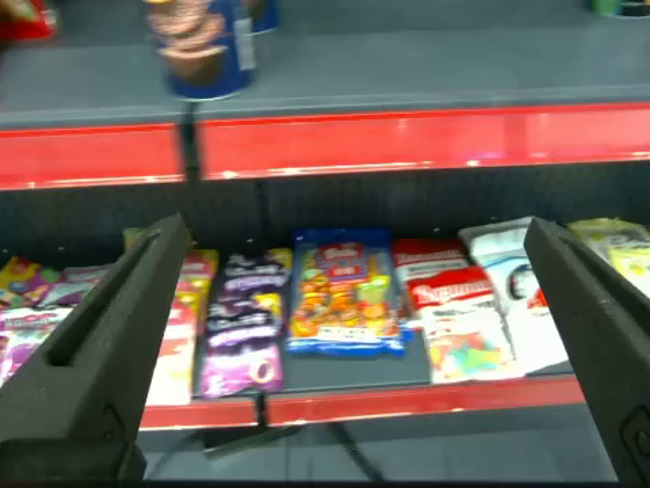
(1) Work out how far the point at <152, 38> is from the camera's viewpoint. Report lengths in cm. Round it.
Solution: 42 cm
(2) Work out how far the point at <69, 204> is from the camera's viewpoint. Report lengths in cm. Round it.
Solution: 73 cm
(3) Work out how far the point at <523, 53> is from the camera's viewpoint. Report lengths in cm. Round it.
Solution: 38 cm
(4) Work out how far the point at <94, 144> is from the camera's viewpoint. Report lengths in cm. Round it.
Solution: 31 cm
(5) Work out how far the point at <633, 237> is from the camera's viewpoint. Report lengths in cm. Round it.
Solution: 77 cm
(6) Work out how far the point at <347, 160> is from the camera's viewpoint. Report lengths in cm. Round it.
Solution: 31 cm
